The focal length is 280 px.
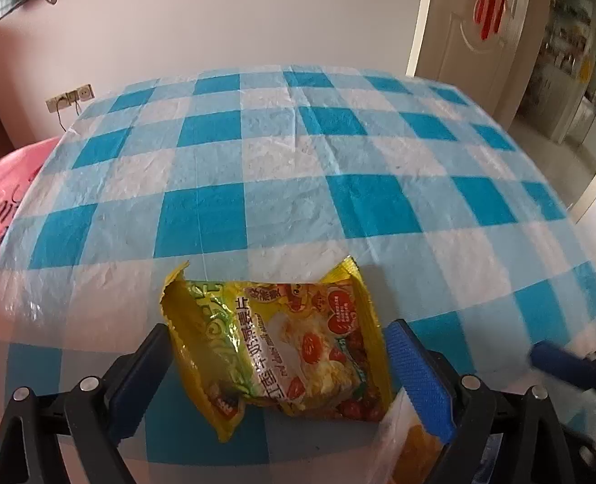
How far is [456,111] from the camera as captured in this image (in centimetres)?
30.9

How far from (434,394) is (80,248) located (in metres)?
0.21

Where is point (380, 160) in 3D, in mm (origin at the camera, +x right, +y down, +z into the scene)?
(68, -66, 215)

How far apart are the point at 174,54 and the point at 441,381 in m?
1.48

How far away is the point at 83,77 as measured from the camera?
937 millimetres

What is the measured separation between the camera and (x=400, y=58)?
1.16 metres

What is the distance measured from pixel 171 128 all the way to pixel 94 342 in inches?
7.90

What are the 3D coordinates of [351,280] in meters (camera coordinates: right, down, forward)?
(0.027, 0.019, 0.139)

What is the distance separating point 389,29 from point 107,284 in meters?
1.51

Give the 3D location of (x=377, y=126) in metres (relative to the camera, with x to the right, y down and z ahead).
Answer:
(0.080, -0.114, 0.250)

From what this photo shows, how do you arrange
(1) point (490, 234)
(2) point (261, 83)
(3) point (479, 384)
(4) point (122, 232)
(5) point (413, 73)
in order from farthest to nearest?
(5) point (413, 73)
(2) point (261, 83)
(1) point (490, 234)
(4) point (122, 232)
(3) point (479, 384)

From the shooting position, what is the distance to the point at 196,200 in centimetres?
17.6

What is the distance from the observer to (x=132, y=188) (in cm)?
18.1

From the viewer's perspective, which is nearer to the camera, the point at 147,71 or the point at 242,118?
the point at 242,118

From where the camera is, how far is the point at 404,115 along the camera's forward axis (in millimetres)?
273

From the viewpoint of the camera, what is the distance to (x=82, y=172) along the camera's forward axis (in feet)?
0.63

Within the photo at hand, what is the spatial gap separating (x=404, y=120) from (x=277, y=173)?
17.0cm

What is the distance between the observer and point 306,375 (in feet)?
0.30

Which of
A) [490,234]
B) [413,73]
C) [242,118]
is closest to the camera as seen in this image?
[490,234]

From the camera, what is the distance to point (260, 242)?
0.523 feet

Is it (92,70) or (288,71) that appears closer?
(288,71)

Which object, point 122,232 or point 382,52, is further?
point 382,52

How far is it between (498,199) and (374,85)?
0.22 meters
